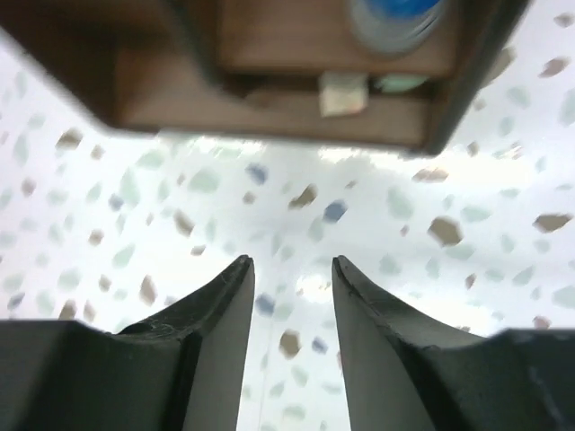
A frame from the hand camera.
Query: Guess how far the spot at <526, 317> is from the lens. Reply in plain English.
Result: In this image, the depth of the spot at <526, 317> is roughly 22.2 centimetres.
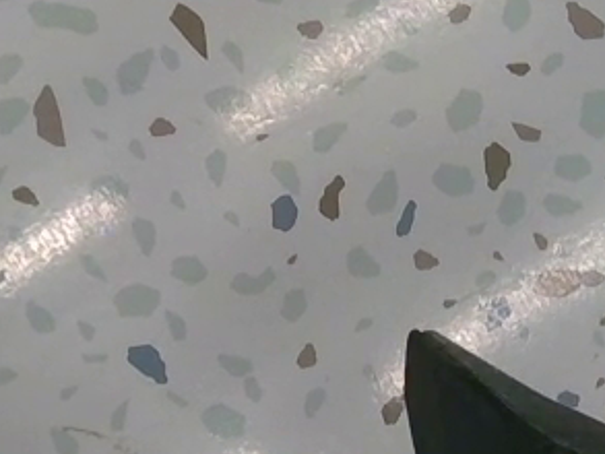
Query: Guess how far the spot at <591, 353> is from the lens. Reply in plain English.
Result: In this image, the depth of the spot at <591, 353> is roughly 37.2 centimetres.
